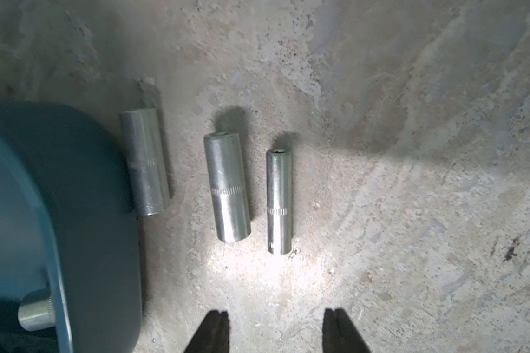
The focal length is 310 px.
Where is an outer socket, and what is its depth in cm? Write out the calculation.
Location: (221, 142)
Opposite edges: (220, 132), (236, 241)
Apparent size = √((236 − 220)² + (241 − 132)²) = 110 px
True size ≈ 4.8 cm
Distance = focal length × true size / apparent size = 310 × 4.8 / 110 = 13.5 cm
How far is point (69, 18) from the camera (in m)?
0.148
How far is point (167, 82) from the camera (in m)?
0.149
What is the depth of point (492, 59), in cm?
12.9
